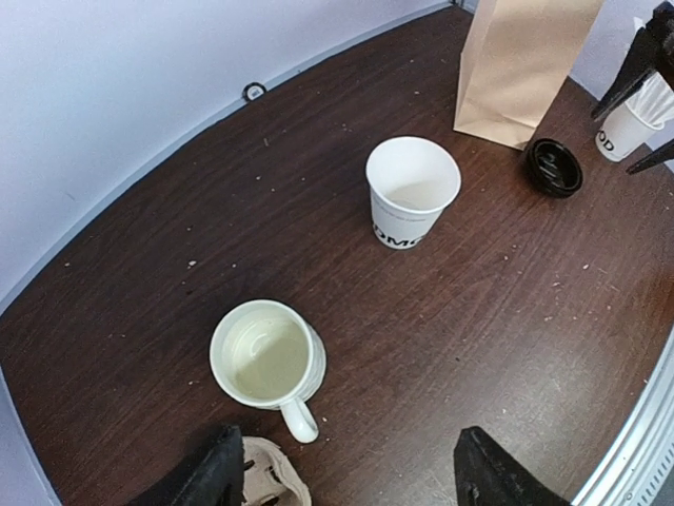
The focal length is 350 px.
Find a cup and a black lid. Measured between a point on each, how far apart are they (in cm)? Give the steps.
Cup: at (413, 174), depth ≈ 36.2 cm
Black lid: at (553, 168), depth ≈ 43.4 cm
Gap in the image plane ≈ 22.8 cm
Depth gap = 43.4 - 36.2 = 7.2 cm
Total distance = √(gap in the image plane² + depth gap²) = √(22.8² + 7.2²) = 23.9 cm
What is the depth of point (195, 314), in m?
0.380
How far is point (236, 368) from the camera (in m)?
0.321
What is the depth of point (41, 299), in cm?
38.3
